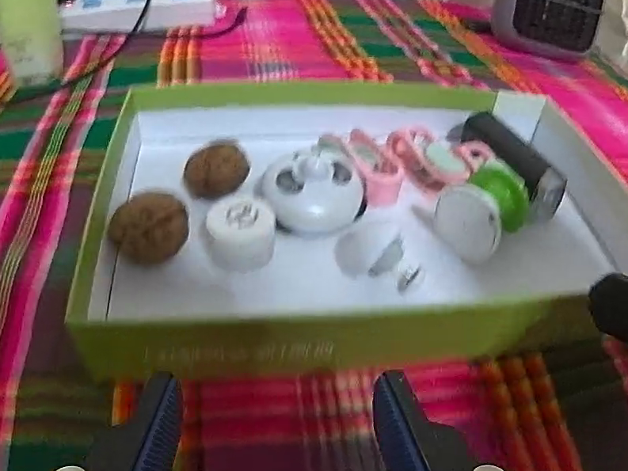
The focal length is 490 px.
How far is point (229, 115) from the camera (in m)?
0.24
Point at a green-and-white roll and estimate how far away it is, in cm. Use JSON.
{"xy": [482, 208], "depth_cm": 18.3}
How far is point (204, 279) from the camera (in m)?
0.19
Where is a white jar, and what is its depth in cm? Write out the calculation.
Pixel: (240, 235)
Opposite edges: (239, 195), (239, 271)
Size in the image = 271 − 195 = 76 px
Actual size ≈ 3.0 cm
Distance = focal length × actual size / size in the image = 490 × 3.0 / 76 = 19.3 cm
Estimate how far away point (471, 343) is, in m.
0.16
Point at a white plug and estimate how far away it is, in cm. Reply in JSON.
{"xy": [369, 252], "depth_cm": 19.4}
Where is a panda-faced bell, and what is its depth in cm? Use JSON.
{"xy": [314, 196], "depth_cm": 20.0}
